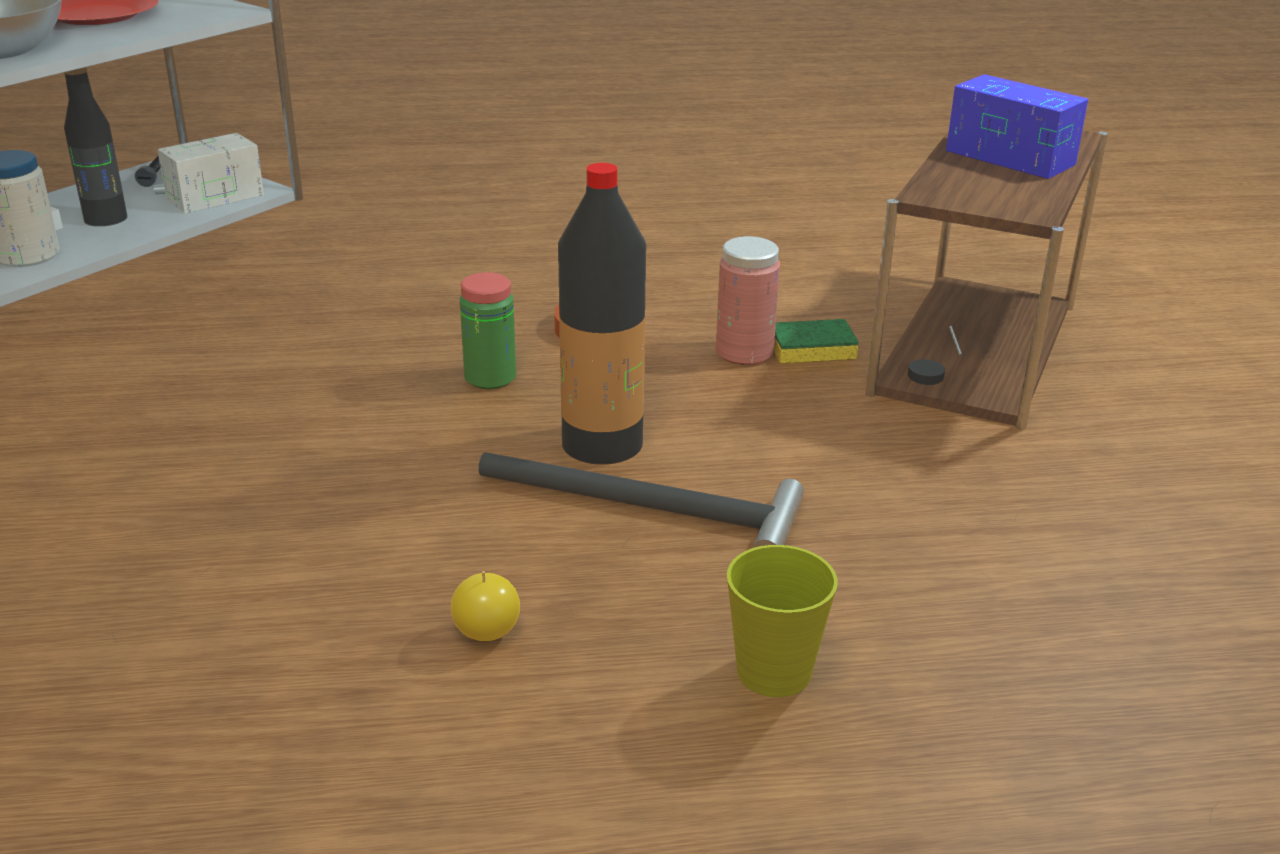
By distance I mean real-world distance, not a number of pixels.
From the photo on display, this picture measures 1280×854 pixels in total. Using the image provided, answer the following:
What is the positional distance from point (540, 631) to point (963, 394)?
61.4cm

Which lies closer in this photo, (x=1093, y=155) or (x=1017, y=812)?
(x=1017, y=812)

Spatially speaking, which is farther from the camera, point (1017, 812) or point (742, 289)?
point (742, 289)

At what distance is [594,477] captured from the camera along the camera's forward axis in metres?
1.337

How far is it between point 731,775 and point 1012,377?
2.363ft

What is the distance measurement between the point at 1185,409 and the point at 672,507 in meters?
0.634

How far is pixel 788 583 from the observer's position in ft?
3.686

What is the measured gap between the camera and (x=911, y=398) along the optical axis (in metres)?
1.522

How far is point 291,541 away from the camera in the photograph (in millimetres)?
1279

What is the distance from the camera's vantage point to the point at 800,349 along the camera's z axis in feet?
5.234

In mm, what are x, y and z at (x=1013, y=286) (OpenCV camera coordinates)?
(506, -190, 1802)

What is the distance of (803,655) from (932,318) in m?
0.729

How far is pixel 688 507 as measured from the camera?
1310 mm

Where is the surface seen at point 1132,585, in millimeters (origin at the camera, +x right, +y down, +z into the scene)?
(458, 147, 1237)

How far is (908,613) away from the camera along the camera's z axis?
119.7 cm

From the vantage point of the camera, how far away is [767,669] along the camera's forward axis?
1082 mm

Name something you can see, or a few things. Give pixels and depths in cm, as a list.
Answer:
- cup (777, 634): 105.4 cm
- jar (488, 330): 149.4 cm
